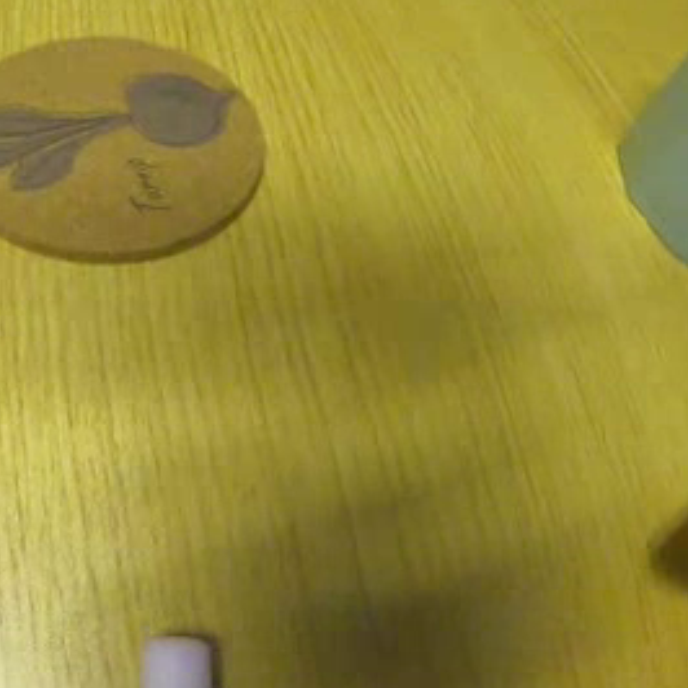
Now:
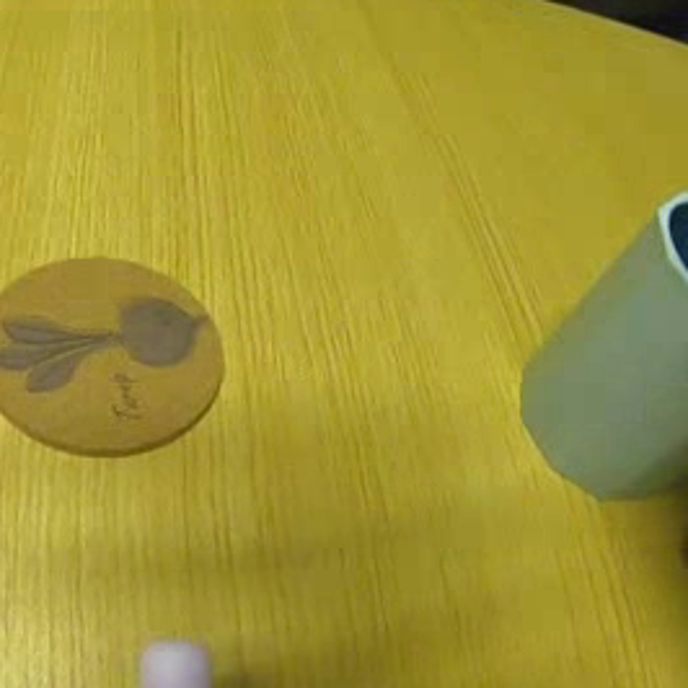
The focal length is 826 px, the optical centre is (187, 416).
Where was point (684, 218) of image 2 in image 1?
moved
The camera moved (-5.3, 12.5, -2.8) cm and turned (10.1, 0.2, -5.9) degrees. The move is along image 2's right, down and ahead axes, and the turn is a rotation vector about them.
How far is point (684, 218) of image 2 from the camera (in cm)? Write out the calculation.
Same point in image 1: it moved, so can't triangulate
Depth ≈ 22.1 cm
